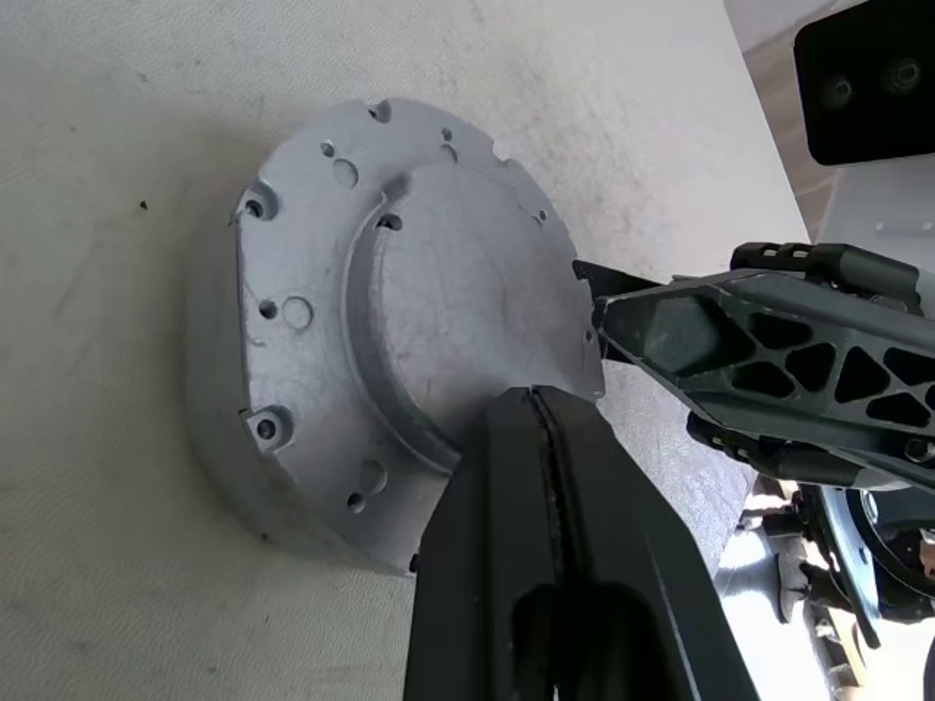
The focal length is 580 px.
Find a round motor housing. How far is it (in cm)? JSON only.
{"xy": [365, 338], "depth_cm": 9.5}
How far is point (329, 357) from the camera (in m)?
0.093
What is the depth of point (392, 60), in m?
0.169
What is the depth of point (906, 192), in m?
0.140
